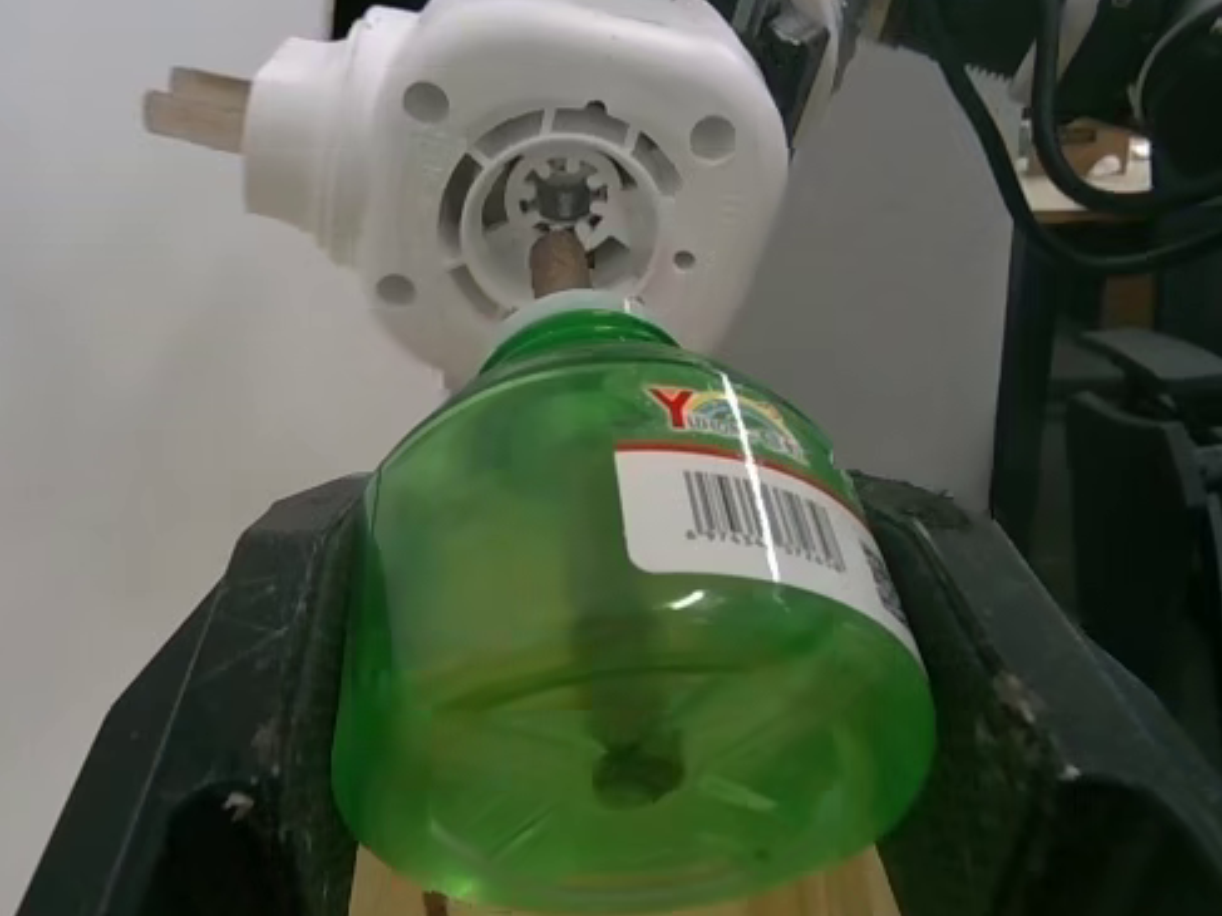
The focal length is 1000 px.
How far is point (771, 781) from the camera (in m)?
0.070
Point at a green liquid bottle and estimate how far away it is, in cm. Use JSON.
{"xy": [638, 691], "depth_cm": 6.4}
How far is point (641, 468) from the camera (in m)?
0.069
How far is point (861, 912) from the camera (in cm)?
36.6
